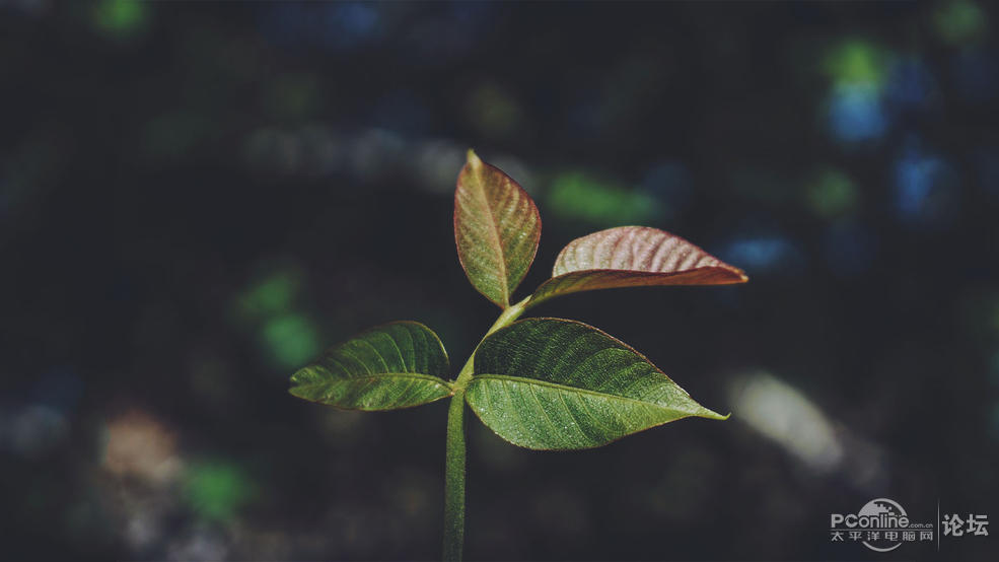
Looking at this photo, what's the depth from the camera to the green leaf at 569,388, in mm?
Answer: about 145 millimetres
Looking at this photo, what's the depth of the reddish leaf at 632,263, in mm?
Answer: about 155 millimetres
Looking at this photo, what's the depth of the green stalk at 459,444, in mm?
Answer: about 135 millimetres
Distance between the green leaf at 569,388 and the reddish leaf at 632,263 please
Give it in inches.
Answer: about 1.2 inches
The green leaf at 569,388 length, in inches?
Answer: about 2.0 inches
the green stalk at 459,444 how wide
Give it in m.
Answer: about 0.003 metres
